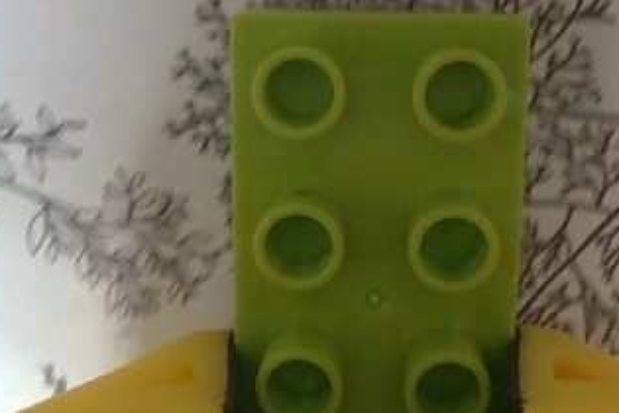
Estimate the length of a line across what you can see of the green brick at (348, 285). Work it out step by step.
Actual size ≈ 3.1 cm
Endpoints: (237, 284), (516, 287)
Apparent size = √((516 - 237)² + (287 - 284)²) = 279 px
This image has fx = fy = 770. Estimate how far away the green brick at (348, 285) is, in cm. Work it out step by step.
Distance = focal length × actual size / apparent size = 770 × 3.1 / 279 = 8.6 cm
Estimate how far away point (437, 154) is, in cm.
8.1
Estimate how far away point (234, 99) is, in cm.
8.2
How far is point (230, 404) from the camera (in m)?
0.073
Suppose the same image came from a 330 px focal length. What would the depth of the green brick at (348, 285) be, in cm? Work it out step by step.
Distance = focal length × actual size / apparent size = 330 × 3.1 / 279 = 3.7 cm
